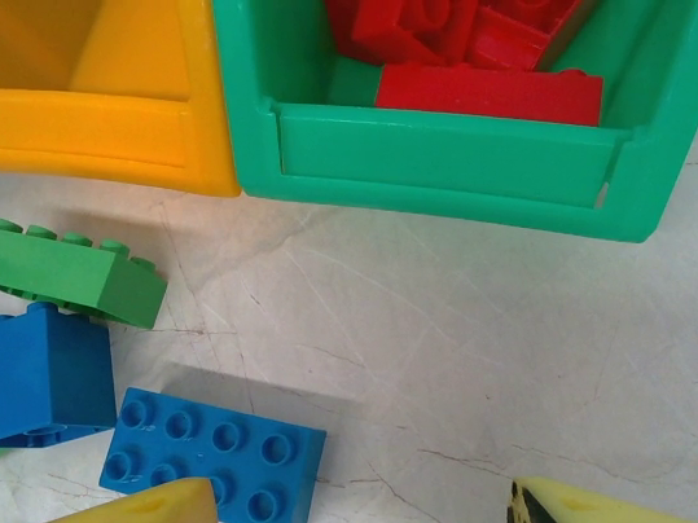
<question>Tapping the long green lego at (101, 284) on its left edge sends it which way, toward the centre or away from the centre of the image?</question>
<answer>toward the centre</answer>
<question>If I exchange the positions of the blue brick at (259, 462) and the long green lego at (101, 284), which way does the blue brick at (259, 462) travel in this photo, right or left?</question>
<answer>left</answer>
